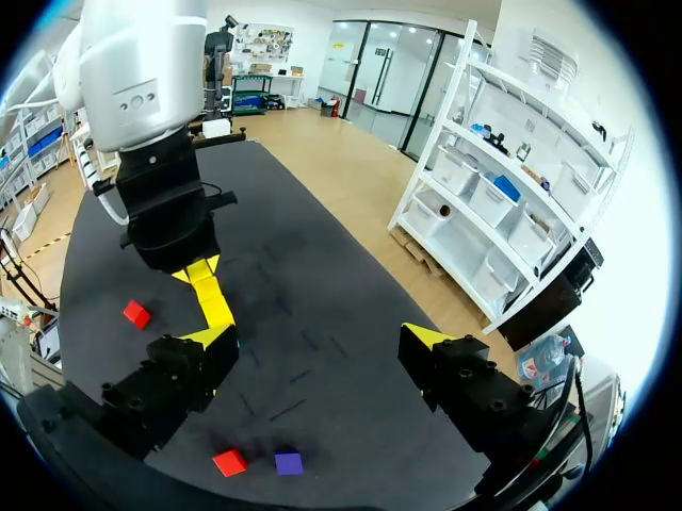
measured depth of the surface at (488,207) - 3.4 feet.
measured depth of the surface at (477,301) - 4.1 feet.
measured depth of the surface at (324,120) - 11.0 feet.
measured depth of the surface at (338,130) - 10.3 feet.
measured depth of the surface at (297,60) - 8.9 feet.
